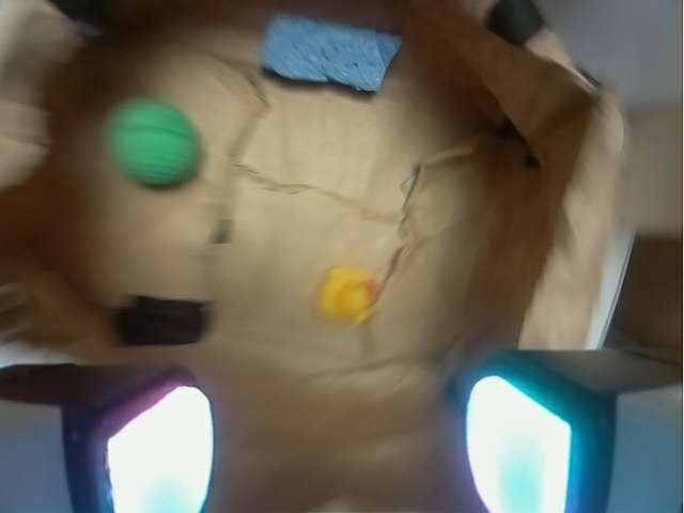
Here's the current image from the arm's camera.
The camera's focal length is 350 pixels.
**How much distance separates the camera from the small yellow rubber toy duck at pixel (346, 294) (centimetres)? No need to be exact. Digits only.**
22

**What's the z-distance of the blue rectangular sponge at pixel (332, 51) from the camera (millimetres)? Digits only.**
182

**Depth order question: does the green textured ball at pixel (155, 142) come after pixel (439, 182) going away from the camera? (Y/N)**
N

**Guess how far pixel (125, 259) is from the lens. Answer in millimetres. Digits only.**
202

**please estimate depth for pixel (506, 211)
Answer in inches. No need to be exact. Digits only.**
8

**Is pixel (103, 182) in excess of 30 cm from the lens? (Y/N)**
N

